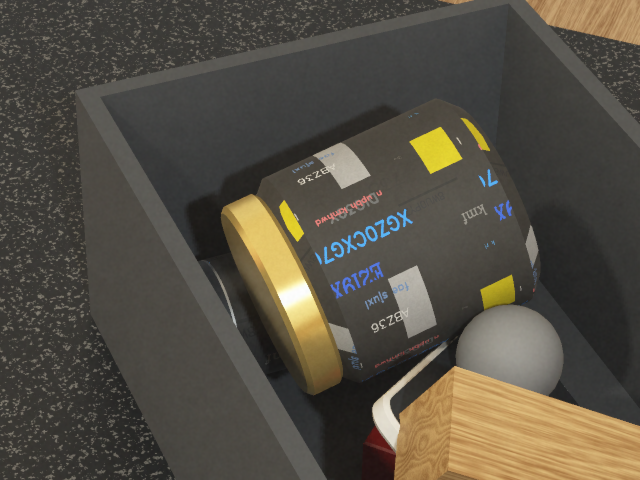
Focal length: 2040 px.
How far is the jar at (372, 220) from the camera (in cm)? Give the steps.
Actual span ≈ 8.4 cm
Edge pixels: (336, 145), (433, 347)
Apparent span = √((433 - 336)² + (347 - 145)²) = 224 px
Depth = focal length × actual span / apparent span = 2040 × 8.4 / 224 = 76.5 cm
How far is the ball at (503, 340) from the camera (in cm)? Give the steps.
Actual span ≈ 3.8 cm
Edge pixels: (464, 328), (563, 360)
Apparent span = √((563 - 464)² + (360 - 328)²) = 104 px
Depth = focal length × actual span / apparent span = 2040 × 3.8 / 104 = 74.5 cm
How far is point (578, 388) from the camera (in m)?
0.860
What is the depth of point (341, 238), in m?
0.735
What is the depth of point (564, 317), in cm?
89.5
